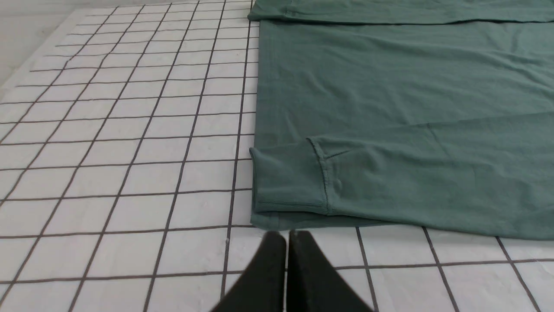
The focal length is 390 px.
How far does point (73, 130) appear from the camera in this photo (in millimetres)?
396

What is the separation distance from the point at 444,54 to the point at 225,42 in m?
0.291

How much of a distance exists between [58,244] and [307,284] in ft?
0.865

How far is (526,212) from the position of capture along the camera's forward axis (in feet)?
0.961

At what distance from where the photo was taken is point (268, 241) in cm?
10.6

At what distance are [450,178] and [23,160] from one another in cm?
37.9

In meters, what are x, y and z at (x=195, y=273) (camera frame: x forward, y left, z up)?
(0.262, 0.055, -0.076)

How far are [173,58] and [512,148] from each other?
40.4 cm

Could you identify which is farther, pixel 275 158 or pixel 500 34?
pixel 500 34

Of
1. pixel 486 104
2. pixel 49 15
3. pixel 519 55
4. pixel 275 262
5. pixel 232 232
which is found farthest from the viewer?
pixel 49 15

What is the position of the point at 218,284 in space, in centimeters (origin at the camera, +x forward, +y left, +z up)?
(25.5, 3.9, -8.1)

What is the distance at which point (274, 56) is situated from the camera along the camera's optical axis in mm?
512

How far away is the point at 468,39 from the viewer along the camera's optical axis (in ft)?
1.758

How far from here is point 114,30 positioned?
0.595 metres

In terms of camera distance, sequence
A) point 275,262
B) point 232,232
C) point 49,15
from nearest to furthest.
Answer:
1. point 275,262
2. point 232,232
3. point 49,15

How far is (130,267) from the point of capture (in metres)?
0.268

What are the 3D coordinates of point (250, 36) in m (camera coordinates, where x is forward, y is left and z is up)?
(0.565, 0.040, 0.179)

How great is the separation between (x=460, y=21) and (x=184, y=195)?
0.498 meters

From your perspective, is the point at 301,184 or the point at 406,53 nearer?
the point at 301,184

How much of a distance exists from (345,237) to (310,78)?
239mm

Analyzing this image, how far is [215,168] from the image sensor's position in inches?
13.53

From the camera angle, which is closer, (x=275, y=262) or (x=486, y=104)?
(x=275, y=262)

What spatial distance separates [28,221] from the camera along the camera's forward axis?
0.304 m
